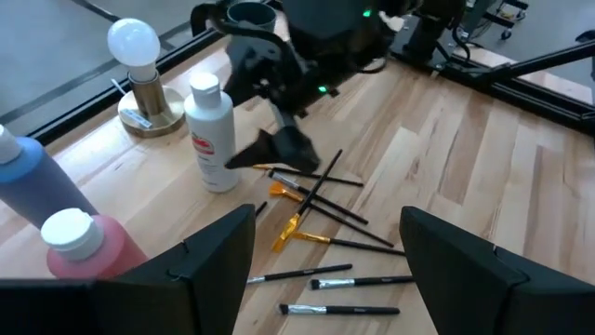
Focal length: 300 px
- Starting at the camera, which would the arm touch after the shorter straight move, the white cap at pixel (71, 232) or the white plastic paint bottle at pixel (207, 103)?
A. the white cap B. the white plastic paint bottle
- A
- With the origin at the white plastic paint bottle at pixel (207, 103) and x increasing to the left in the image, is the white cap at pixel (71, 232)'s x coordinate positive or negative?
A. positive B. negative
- A
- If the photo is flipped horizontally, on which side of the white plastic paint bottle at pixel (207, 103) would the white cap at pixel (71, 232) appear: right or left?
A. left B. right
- B
